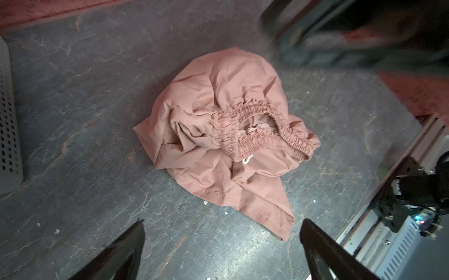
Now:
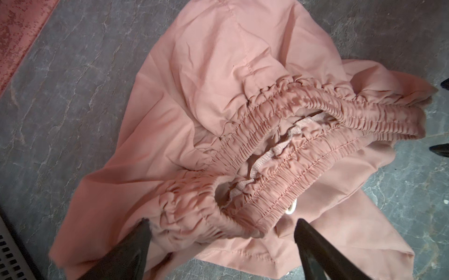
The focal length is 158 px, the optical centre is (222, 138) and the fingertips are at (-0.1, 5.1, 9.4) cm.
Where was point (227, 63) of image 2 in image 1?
[242, 80]
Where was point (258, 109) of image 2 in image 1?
[248, 106]
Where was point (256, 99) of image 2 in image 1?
[248, 102]
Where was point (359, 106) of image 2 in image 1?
[289, 132]
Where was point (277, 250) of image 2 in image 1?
[228, 188]
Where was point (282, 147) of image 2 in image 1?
[252, 129]
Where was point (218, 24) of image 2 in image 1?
[245, 63]
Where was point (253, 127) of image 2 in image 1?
[243, 113]
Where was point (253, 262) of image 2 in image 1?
[210, 195]
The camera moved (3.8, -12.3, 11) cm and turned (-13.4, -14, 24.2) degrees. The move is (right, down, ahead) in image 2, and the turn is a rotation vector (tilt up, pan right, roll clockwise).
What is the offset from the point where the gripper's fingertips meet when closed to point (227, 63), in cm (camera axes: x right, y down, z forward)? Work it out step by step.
In image 1: (242, 80)
Lens distortion: small, but non-square pixels can throw off triangulation
Estimated depth ≈ 14.7 cm
Right of the camera ≈ 0.5 cm
Down from the camera ≈ -6.6 cm
Offset = (right, down, depth) − fingertips = (0.5, -6.6, 14.7) − (-0.1, 5.1, 9.4) = (0.6, -11.7, 5.3) cm
Between the fingers? no
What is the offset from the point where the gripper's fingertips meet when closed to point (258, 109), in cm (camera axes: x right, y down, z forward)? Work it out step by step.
In image 1: (248, 106)
Lens distortion: small
Without the rotation = (248, 106) rotated by (13.4, 14, -24.2) degrees = (266, 44)
Parallax in y = 44 − 109 = -65 px
Pixels from centre = 44 − 138 = -94 px
Depth = (focal length × move down − pixels from centre × move ahead) ÷ parallax = (158 × (-12.3) − (-94) × 11) ÷ (-65) = (-1943.4 − (-1034)) ÷ (-65) = -909.4 ÷ (-65) = 14.0 cm
Right of the camera ≈ 3.1 cm
Down from the camera ≈ -2.4 cm
Offset = (right, down, depth) − fingertips = (3.1, -2.4, 14.0) − (-0.1, 5.1, 9.4) = (3.2, -7.5, 4.6) cm
Between the fingers? no
